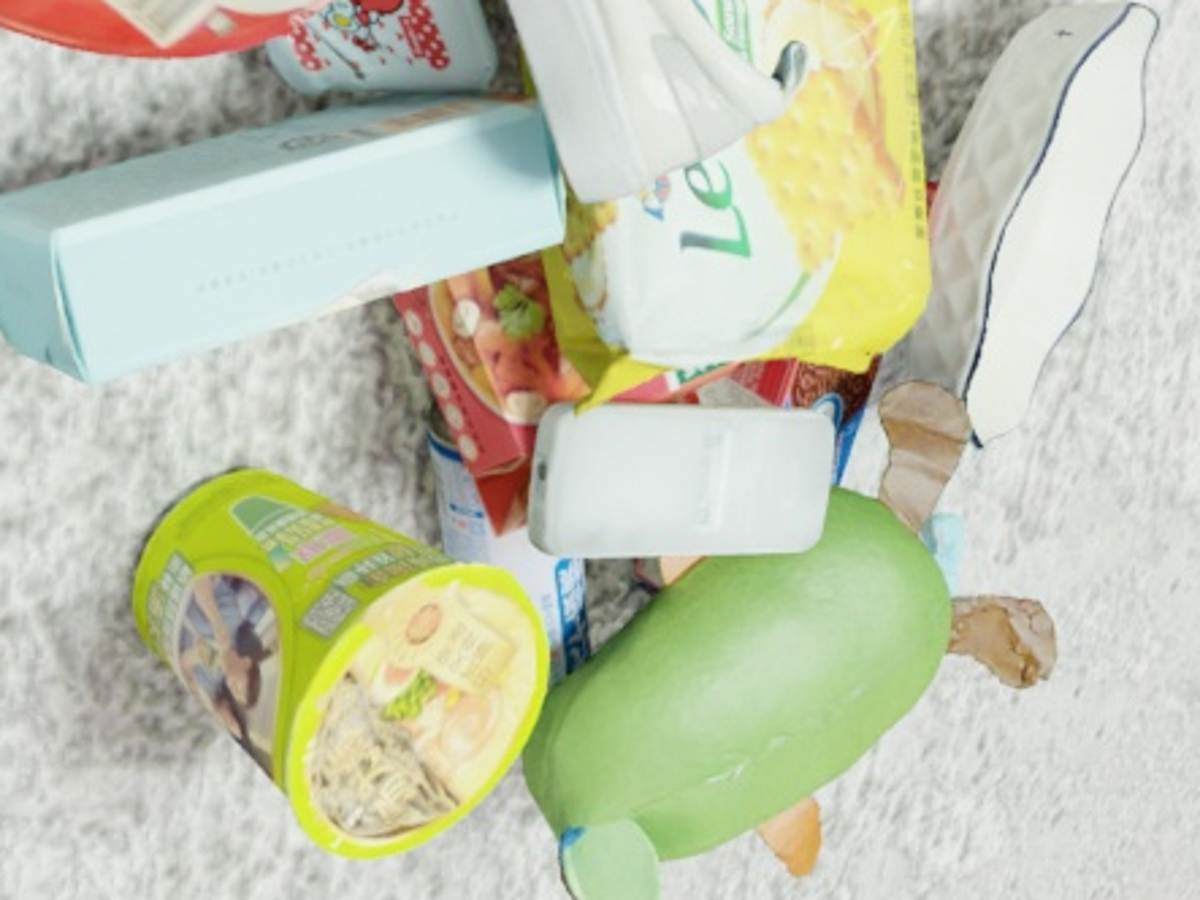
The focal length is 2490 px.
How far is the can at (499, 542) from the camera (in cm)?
98.1
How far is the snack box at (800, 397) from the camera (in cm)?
105.7
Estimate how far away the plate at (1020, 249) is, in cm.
109.3
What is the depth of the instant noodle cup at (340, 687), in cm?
87.5
